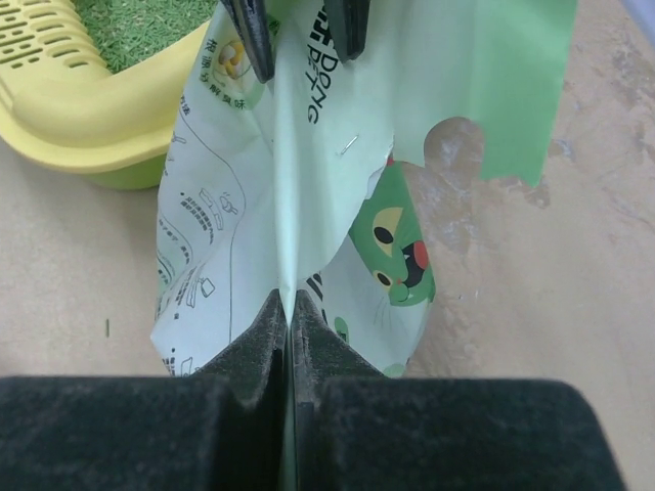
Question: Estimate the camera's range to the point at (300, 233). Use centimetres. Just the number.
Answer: 14.3

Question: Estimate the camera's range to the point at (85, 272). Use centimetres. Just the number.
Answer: 30.4

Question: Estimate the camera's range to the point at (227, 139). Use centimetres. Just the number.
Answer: 20.5

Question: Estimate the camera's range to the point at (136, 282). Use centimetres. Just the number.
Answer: 30.6

